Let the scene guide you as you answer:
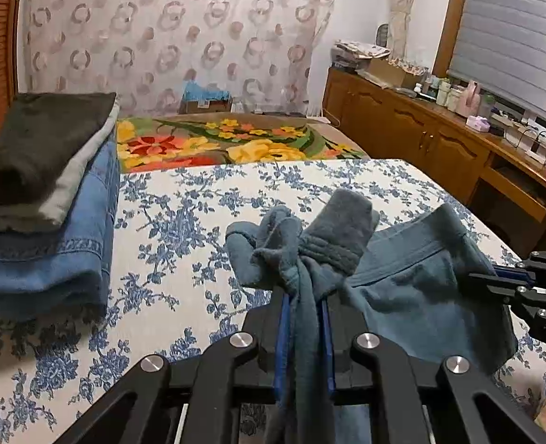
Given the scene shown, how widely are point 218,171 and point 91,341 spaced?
0.284 m

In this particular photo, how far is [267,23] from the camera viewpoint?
5.466 feet

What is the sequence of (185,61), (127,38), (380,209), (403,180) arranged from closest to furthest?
(380,209) < (403,180) < (127,38) < (185,61)

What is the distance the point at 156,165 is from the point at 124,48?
117.9cm

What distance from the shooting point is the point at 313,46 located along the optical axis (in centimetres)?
184.8

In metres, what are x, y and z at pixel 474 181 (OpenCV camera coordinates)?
(0.959, -0.194, 1.154)

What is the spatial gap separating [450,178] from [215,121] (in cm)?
119.9

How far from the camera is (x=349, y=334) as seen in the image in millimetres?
84

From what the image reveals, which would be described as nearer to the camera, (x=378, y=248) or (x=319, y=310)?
(x=319, y=310)

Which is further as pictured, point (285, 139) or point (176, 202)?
point (285, 139)

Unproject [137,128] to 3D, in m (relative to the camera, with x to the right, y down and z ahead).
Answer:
(-0.603, -0.399, 1.140)

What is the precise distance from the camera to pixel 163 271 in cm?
25.4

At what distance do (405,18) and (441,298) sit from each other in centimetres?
223.8

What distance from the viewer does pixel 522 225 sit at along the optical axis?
3.290 ft

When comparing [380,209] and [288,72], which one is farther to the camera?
[288,72]

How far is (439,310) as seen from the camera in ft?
0.521

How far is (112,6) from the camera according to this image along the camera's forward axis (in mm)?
1230

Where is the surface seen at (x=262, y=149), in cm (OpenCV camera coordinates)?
(-4.2, -27.4, 110.1)

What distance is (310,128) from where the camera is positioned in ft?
4.608

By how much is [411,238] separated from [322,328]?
0.118 meters

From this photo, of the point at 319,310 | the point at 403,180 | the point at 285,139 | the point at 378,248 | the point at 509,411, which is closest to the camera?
the point at 509,411

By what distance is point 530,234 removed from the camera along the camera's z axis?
0.964m

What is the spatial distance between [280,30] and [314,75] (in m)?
0.465
